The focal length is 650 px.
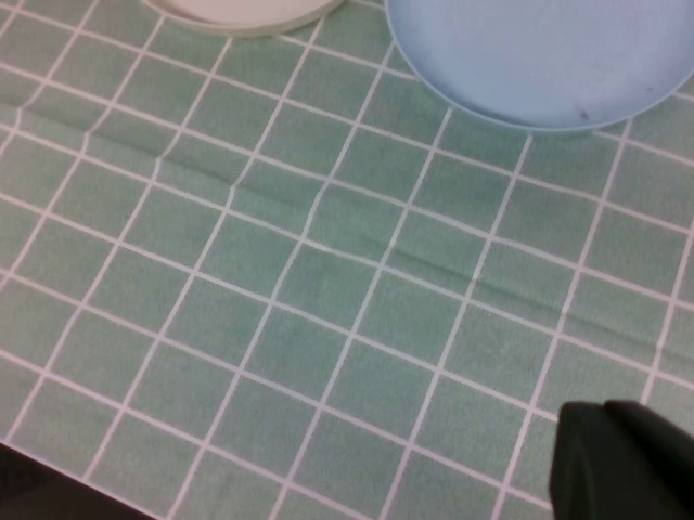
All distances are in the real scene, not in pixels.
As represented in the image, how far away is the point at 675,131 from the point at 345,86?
189mm

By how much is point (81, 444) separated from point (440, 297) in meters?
0.202

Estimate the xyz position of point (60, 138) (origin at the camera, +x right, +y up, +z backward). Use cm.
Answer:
(-16.7, 7.8, -39.7)

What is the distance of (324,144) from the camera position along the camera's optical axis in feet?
1.256

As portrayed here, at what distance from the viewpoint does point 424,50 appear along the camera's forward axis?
1.307ft

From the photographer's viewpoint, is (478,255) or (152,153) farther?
(152,153)

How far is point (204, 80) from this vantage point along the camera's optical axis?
40.1 cm

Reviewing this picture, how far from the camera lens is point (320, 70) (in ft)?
1.307

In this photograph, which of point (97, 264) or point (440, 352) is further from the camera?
point (97, 264)

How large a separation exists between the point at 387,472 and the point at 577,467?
0.237m

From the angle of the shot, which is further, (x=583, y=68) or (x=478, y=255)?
(x=583, y=68)

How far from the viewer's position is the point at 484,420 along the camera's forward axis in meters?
0.329

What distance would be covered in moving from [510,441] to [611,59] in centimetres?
23.1

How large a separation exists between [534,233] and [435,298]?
0.066 m

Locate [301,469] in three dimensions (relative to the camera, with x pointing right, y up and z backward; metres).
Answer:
(-0.018, -0.101, -0.328)

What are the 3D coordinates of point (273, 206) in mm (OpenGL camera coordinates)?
(-37, 35, -373)

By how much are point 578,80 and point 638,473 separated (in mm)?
344

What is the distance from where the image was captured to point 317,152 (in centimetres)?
38.1

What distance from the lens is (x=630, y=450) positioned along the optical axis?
0.093 meters

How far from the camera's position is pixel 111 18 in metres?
0.421

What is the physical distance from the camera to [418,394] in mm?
335
